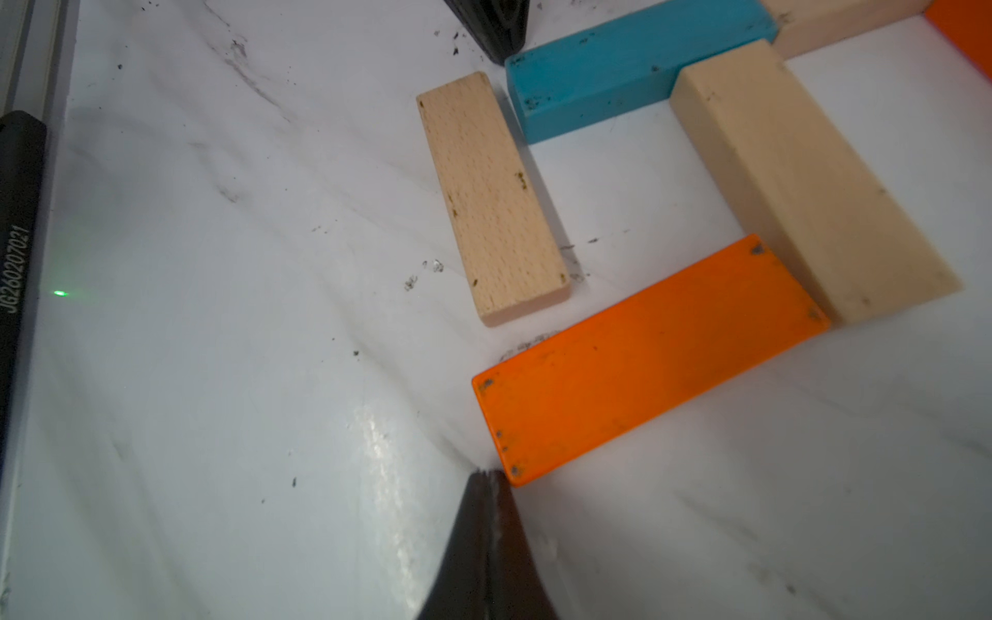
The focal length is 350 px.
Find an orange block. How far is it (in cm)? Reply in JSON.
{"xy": [731, 311], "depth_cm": 9.0}
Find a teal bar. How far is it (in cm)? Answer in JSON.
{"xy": [607, 70], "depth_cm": 12.2}
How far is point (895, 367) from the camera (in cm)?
9.2
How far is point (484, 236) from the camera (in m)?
0.110
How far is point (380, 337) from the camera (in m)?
0.119
